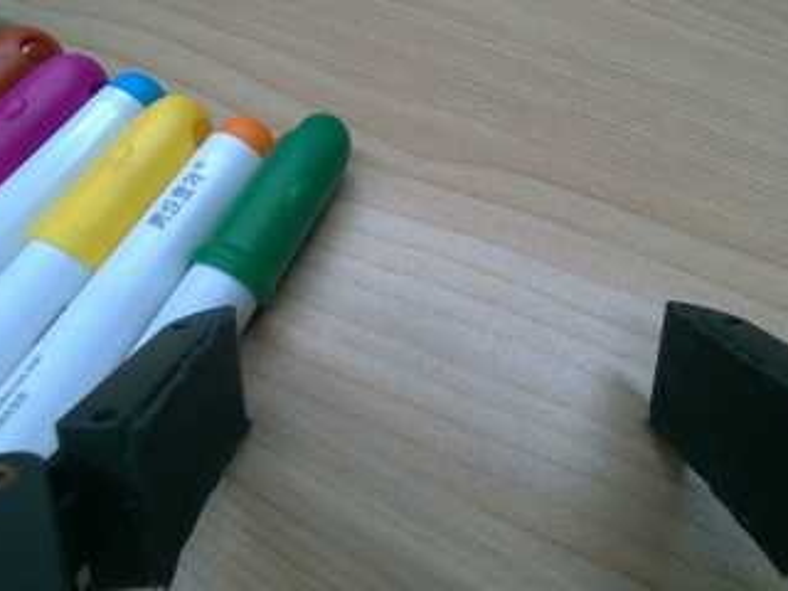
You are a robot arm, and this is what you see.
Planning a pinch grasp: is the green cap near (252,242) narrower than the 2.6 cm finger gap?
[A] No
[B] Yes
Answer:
B
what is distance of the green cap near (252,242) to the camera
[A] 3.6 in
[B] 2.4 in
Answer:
A
